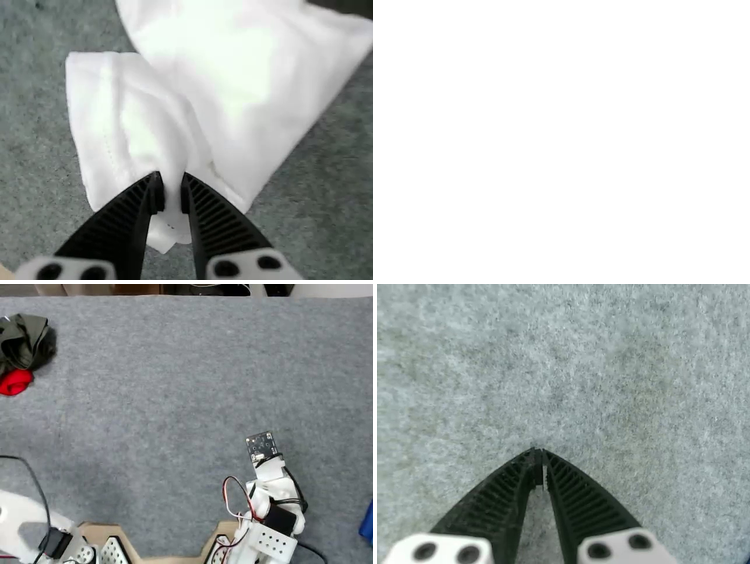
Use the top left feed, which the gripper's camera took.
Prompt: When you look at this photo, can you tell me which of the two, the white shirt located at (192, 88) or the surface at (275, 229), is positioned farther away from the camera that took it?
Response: the surface at (275, 229)

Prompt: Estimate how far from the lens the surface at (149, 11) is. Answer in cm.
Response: 15.9 centimeters

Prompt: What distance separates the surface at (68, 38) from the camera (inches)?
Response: 6.6 inches

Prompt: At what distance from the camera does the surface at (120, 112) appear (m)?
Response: 0.156 meters

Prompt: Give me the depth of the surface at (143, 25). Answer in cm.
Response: 16.2 centimeters

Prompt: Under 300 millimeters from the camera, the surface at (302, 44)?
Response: yes

